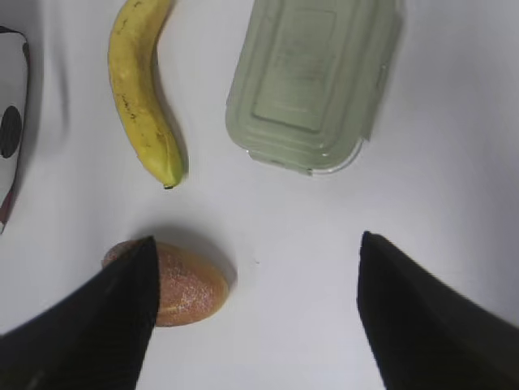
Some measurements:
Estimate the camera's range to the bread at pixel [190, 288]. approximately 30.4 cm
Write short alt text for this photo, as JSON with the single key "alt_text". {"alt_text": "Two dark gripper fingers above a pale surface holding a banana, a brown rounded item and a green tray-like object"}
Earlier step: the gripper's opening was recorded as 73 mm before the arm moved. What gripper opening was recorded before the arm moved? The recorded gripper opening was 73 mm.
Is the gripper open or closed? Open
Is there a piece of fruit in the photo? Yes
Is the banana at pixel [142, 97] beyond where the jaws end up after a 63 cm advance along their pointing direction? no
